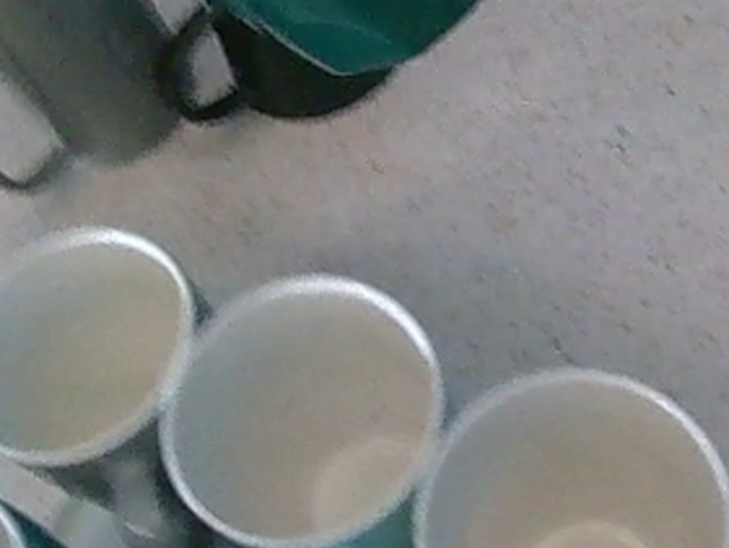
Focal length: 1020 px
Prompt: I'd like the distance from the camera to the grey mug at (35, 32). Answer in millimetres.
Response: 428 mm

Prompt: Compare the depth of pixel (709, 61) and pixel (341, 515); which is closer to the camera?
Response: pixel (341, 515)

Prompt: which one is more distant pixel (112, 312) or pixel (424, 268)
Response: pixel (424, 268)

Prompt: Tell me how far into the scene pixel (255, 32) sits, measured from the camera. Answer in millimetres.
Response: 443 mm

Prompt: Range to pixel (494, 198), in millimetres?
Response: 437 mm

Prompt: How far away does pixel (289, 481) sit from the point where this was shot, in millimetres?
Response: 362 mm

